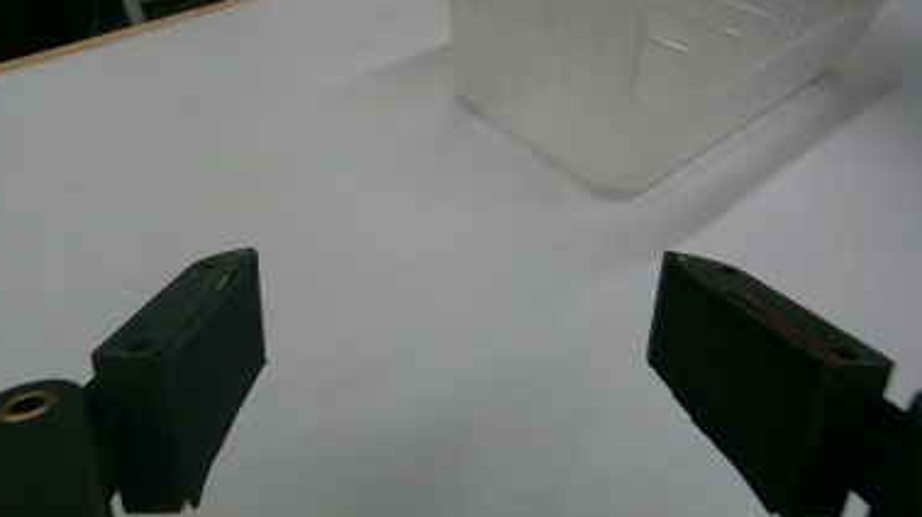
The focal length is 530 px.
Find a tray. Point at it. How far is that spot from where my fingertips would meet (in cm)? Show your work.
Where the fingertips would meet: at (450, 286), depth ≈ 11.4 cm
Tray: at (669, 57), depth ≈ 21.9 cm
Ahead = object depth − fingertip depth = 21.9 − 11.4 = 10.5 cm
Right of the fingertips ≈ 10.0 cm
Down from the fingertips ≈ -8.9 cm
Straight-line distance = √(ahead² + right² + down²) = √(10.5² + 10.0² + (-8.9)²) = 17.0 cm
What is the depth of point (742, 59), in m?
0.229
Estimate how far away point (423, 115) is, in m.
0.300
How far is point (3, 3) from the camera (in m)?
1.300
